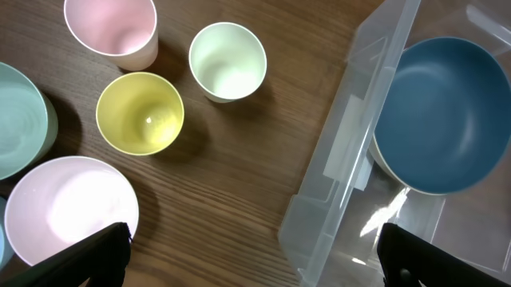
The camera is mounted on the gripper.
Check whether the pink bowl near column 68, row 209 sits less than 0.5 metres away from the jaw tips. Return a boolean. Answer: true
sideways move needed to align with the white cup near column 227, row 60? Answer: 4 centimetres left
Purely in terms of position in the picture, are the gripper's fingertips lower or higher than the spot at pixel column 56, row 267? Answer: higher
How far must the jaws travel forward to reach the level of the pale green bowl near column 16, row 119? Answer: 20 centimetres
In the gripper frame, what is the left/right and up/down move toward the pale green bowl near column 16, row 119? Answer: 27 centimetres left and 3 centimetres down
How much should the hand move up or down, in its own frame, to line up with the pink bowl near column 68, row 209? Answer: 12 centimetres down
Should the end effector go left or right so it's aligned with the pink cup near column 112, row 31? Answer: left
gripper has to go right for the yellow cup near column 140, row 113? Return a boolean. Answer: false
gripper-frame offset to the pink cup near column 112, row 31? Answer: 17 centimetres left, 6 centimetres up and 26 centimetres forward
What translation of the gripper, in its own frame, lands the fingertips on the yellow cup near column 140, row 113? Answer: 14 centimetres left, 3 centimetres down and 22 centimetres forward
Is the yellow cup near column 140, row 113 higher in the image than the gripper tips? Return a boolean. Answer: true
